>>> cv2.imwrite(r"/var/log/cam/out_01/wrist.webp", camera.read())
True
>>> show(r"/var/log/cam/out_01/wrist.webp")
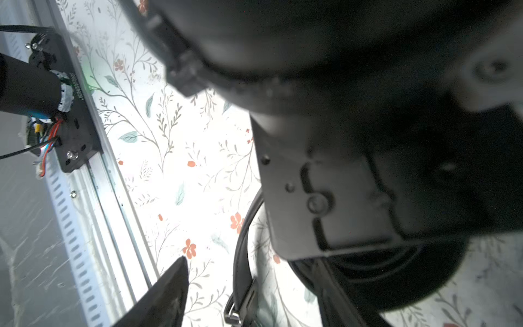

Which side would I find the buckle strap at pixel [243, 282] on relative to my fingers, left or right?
Left, that's it.
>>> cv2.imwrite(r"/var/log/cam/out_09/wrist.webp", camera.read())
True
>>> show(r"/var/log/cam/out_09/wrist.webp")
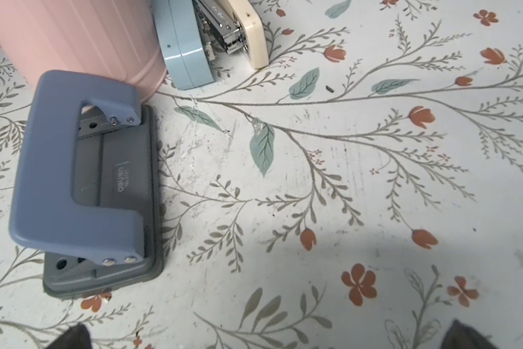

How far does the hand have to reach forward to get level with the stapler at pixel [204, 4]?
Estimated 20.6cm.
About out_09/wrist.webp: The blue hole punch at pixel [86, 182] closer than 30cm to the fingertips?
Yep.
